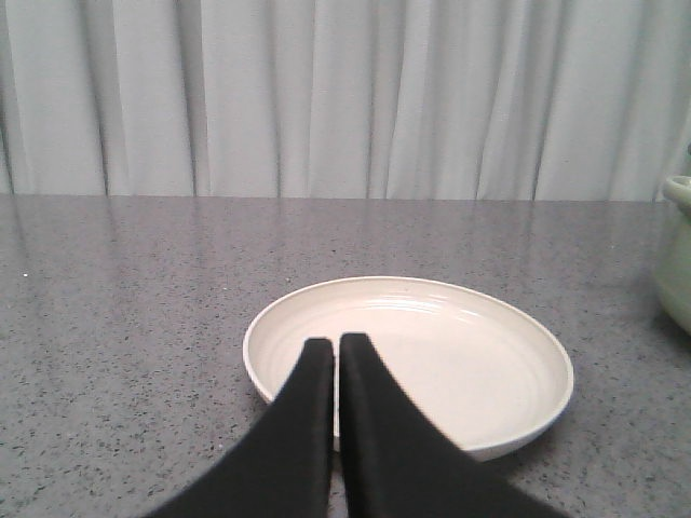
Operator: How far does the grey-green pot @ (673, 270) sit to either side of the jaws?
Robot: 0.246 m right, more or less.
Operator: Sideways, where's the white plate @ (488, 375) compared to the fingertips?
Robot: Looks like 0.101 m right.
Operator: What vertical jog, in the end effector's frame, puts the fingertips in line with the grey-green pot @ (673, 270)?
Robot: The gripper should go 0.092 m down.
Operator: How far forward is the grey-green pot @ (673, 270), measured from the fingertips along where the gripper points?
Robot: Still 0.243 m.
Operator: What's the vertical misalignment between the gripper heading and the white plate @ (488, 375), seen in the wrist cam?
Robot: Shift 0.135 m down to line up.
